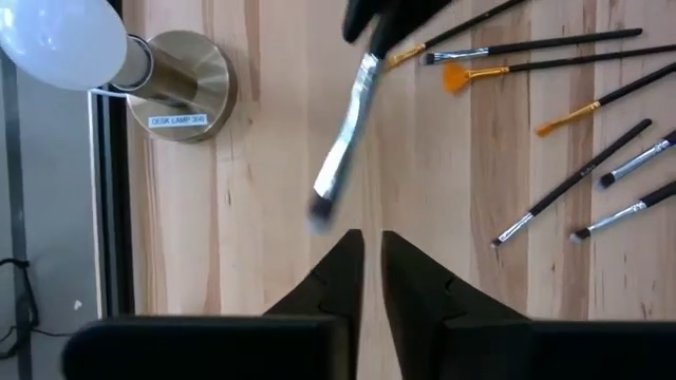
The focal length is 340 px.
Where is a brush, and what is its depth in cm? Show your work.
Location: (646, 121)
Edge pixels: (492, 246), (648, 119)
Size in the image = sqrt((648 - 492)^2 + (246 - 119)^2) = 201 px
True size ≈ 14.3 cm
Depth = focal length * true size / size in the image = 340 * 14.3 / 201 = 24.2 cm
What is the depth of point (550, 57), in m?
0.26
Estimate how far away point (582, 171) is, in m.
0.26
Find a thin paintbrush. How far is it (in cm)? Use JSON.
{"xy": [433, 58], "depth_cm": 27.2}
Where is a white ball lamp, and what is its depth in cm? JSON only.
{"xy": [67, 42], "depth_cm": 17.6}
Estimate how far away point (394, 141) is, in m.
0.28
